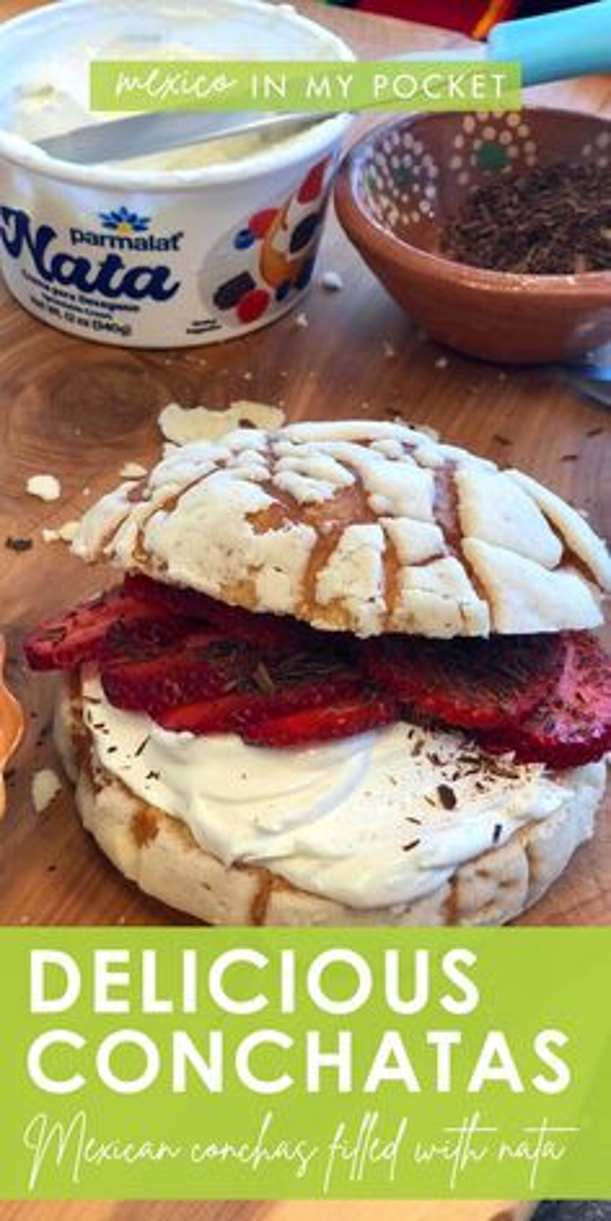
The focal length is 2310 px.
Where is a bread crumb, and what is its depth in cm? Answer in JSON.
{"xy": [216, 420], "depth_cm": 55.8}
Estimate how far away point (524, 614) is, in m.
0.430
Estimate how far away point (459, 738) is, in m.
0.445
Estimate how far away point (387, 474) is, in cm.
44.0
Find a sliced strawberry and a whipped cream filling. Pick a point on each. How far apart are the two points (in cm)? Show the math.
Sliced strawberry: at (262, 691), depth ≈ 43.6 cm
Whipped cream filling: at (327, 800), depth ≈ 43.1 cm
Difference in the image plane ≈ 2.3 cm
Depth difference = 43.6 - 43.1 = 0.5 cm
Total distance = √(difference in the image plane² + depth difference²) = √(2.3² + 0.5²) = 2.4 cm
